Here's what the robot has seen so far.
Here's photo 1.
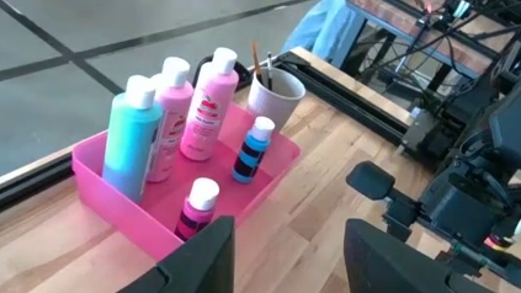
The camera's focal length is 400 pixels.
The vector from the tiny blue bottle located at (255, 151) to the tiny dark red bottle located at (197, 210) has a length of 16.0 cm.
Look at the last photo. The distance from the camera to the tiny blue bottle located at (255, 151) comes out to 53.6 cm.
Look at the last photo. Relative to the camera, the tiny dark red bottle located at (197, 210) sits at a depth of 39.8 cm.
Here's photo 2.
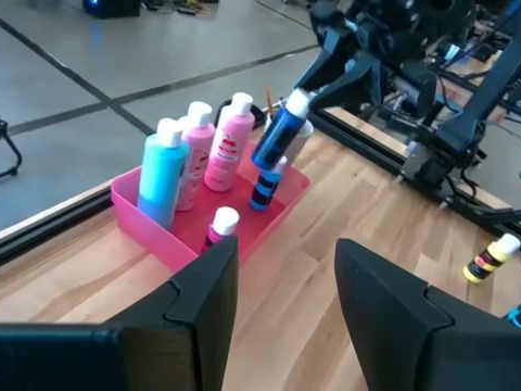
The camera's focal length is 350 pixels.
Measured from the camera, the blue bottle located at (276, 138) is 39.8 cm away.
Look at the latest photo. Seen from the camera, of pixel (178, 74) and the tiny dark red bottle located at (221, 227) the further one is pixel (178, 74).
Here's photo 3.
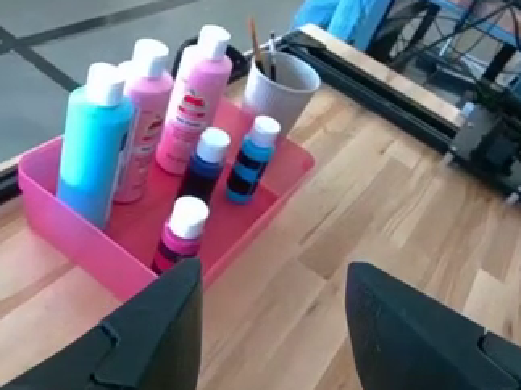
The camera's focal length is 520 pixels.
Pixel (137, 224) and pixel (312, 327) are 19.3 cm apart.
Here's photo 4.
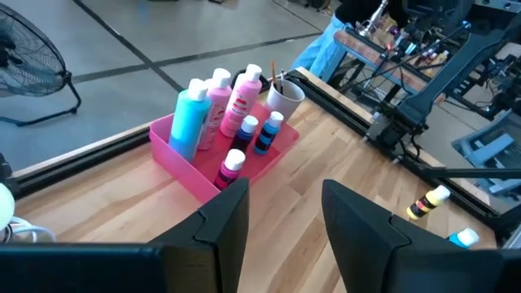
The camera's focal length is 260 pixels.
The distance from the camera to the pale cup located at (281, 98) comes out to 57.9 cm.
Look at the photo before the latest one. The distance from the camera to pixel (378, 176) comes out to 70.9 cm.
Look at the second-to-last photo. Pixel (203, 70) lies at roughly 49.0 cm from the camera.
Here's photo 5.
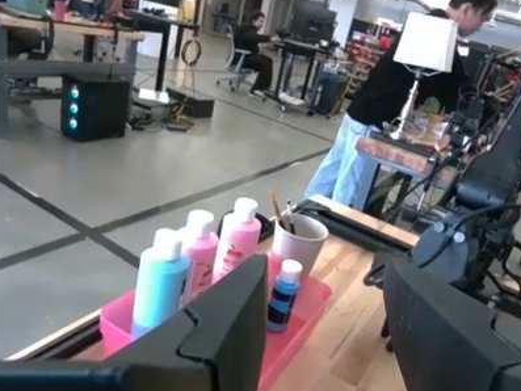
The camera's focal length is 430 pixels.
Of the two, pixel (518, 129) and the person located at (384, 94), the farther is the person located at (384, 94).
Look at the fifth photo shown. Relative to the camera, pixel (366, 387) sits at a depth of 51.4 cm.
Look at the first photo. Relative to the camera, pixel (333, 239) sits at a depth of 54.9 cm.
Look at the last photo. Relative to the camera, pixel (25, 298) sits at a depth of 176.5 cm.
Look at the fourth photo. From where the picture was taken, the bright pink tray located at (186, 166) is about 40.8 cm away.
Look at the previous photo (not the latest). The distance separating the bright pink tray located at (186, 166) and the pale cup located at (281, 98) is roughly 27.2 cm.
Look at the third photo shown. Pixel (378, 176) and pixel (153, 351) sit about 66.6 cm from each other.
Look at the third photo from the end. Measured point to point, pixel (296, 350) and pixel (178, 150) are 23.5 cm apart.
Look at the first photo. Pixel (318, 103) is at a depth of 84.4 cm.
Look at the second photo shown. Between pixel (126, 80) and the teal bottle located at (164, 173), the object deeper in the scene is pixel (126, 80).
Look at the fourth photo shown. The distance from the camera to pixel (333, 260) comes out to 45.6 cm.
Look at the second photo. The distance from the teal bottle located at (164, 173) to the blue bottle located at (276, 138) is 13.4 cm.
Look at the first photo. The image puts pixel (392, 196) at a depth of 37.0 cm.
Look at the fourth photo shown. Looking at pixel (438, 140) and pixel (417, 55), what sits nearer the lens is pixel (417, 55).
